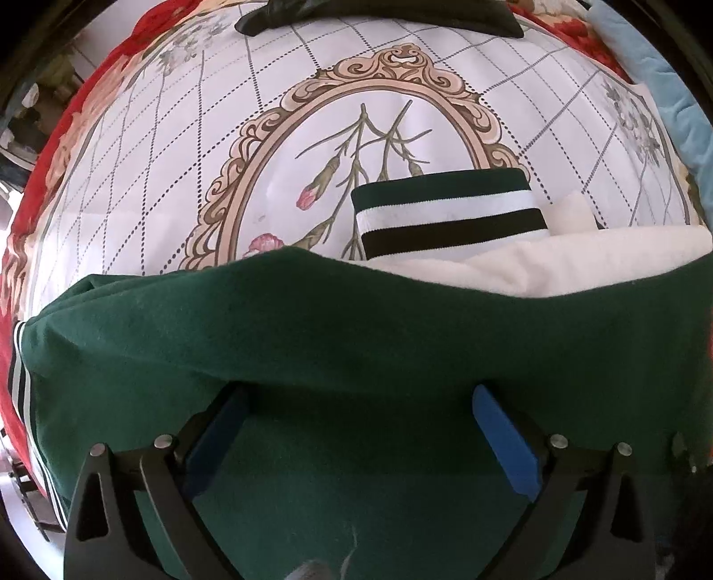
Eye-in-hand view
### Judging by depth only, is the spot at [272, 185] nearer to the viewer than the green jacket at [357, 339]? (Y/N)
N

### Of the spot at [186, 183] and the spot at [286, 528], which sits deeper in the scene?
spot at [186, 183]

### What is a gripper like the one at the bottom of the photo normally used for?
Grasping and holding objects

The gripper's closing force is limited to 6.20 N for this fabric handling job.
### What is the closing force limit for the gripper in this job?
The gripper's closing force is limited to 6.20 N.

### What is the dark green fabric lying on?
The dark green fabric is lying on a white cover printed with a diamond grid, flowers and an ornate oval frame.

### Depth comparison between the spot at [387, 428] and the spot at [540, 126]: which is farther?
spot at [540, 126]

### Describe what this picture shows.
Two dark gripper fingers with blue inner pads reach over a dark green piece of clothing with black-and-white striped trim, spread on a white patterned cover.

